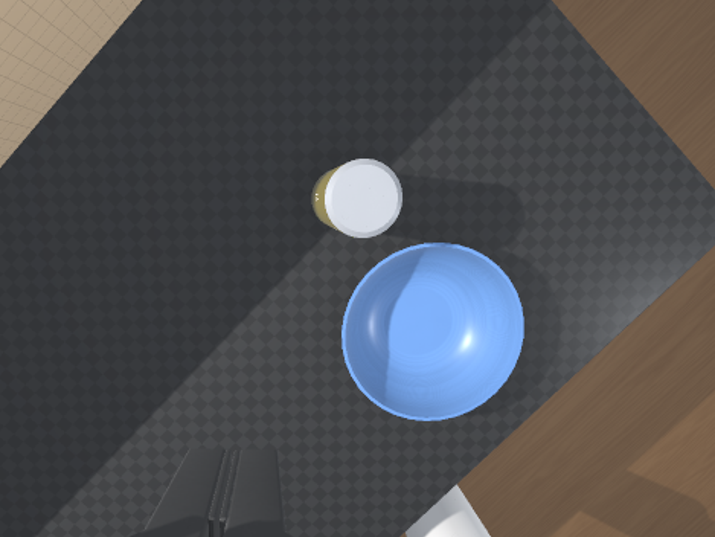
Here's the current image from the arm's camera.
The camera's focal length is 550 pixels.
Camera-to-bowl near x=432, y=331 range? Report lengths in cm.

53.3

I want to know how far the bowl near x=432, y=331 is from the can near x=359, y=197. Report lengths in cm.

20.3

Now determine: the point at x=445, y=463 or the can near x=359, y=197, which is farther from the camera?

point at x=445, y=463

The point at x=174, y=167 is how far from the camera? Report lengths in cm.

48.0

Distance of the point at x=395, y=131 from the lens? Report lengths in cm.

50.7

